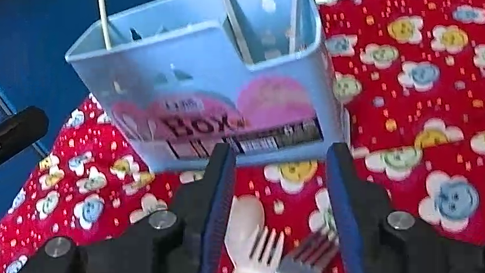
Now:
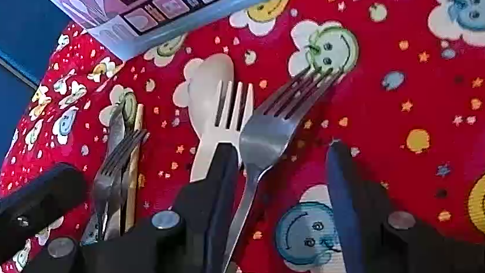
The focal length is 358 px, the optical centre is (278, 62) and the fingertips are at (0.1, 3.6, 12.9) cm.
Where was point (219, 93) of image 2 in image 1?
[256, 234]
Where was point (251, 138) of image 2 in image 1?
out of view
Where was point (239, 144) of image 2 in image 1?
out of view
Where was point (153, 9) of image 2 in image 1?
[198, 145]
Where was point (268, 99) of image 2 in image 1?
[296, 248]
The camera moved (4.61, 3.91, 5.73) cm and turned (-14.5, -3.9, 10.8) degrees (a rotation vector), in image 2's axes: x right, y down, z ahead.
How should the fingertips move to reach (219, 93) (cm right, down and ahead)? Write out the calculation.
In image 1: (256, 234)
Lens distortion: noticeable, but triangulation still works here
Corrected for the turn = (256, 234) rotated by (14.5, 3.9, -10.8) degrees = (303, 132)
Shift in x = 303 - 219 = 84 px
Pixels from centre = 303 - 278 = 25 px
Depth = (focal length * move right - pixels from centre * move ahead) / shift = (358 * 4.61 - 25 * 5.73) / 84 = (1650.38 - 143.25) / 84 = 1507.13 / 84 = 17.9 cm
Right of the camera = (x - centre x) * depth / focal length = (219 - 278) * 17.9 / 358 = -2.9 cm
Down from the camera = (y - centre y) * depth / focal length = (93 - 62) * 17.9 / 358 = 1.6 cm
Offset = (right, down, depth) - fingertips = (-2.9, 1.6, 17.9) - (0.1, 3.6, 12.9) = (-3.0, -2.0, 5.0) cm
Between the fingers? no
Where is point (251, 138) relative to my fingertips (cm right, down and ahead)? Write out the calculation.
In image 1: out of view, so can't triangulate
Depth: about 14.7 cm
Right of the camera = (x - centre x) * depth / focal length = (251 - 278) * 14.7 / 358 = -1.1 cm
Down from the camera = (y - centre y) * depth / focal length = (138 - 62) * 14.7 / 358 = 3.1 cm
Offset = (right, down, depth) - fingertips = (-1.1, 3.1, 14.7) - (0.1, 3.6, 12.9) = (-1.2, -0.5, 1.8) cm
Between the fingers? no
